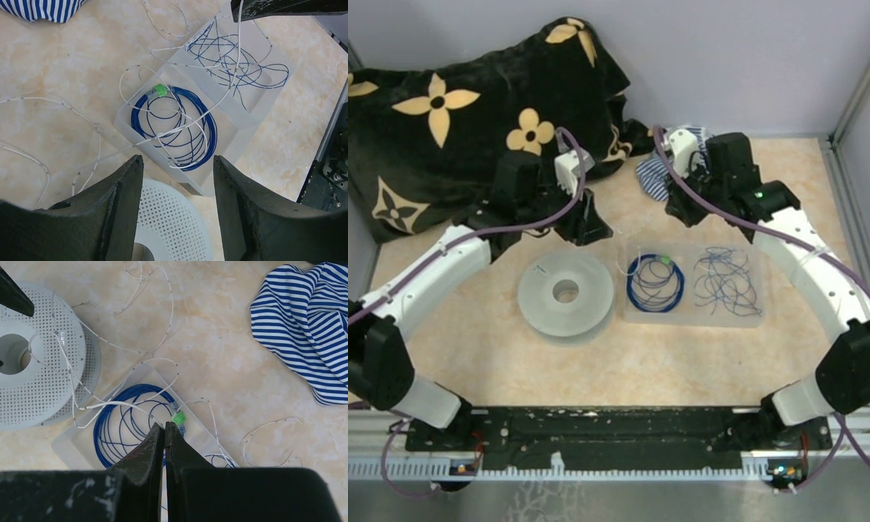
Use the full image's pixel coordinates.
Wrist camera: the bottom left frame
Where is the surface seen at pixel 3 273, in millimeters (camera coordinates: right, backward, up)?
(-109, -148, 76)

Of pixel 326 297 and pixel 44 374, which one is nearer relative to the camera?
pixel 44 374

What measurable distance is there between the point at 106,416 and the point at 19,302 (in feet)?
0.723

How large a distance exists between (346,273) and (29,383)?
1.587 ft

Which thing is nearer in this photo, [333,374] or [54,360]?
[54,360]

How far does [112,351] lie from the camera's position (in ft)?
1.221

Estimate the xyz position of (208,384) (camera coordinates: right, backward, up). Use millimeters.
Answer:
(53, -369, 11)

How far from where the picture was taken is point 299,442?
1.189ft

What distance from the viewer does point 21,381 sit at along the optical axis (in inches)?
11.88

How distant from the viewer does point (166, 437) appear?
11.3 cm

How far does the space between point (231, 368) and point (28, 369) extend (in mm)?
287

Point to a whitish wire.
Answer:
(104, 405)

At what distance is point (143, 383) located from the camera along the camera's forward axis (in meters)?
0.368

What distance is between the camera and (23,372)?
303 millimetres

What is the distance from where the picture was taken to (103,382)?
0.368 meters

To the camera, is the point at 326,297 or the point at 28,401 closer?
the point at 28,401

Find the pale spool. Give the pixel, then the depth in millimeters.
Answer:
(12,391), 300 millimeters

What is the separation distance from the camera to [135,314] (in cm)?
37.7

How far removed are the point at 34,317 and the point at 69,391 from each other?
11.0cm
